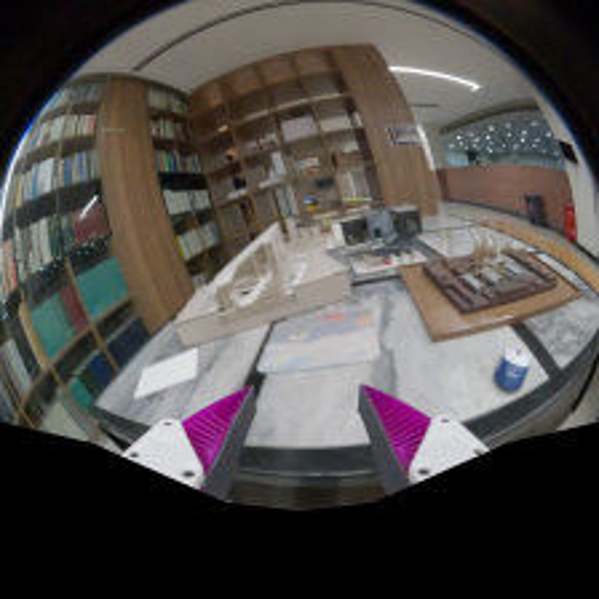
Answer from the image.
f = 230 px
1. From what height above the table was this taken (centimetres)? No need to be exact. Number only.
30
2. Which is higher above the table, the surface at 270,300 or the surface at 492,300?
surface at 270,300
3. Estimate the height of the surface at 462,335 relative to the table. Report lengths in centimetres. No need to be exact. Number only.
0
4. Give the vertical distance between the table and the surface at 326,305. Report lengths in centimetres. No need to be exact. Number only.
0
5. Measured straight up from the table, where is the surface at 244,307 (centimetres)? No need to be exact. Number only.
7
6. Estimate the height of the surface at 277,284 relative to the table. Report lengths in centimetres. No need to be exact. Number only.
10
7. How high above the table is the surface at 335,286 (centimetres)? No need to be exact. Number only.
5
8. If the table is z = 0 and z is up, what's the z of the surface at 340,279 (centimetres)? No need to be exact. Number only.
6
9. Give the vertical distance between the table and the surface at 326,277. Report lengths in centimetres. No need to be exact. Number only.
8
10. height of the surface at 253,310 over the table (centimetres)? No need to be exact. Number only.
5
